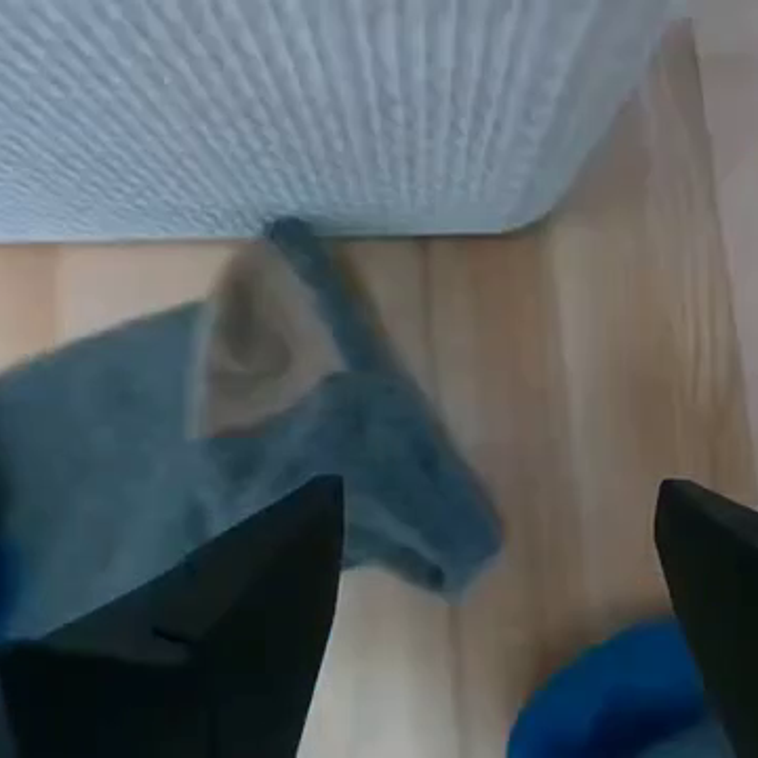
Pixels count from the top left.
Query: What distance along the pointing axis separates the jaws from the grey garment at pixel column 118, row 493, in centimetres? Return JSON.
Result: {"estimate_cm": 5.5}
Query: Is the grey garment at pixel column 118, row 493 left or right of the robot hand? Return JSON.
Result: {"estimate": "left"}
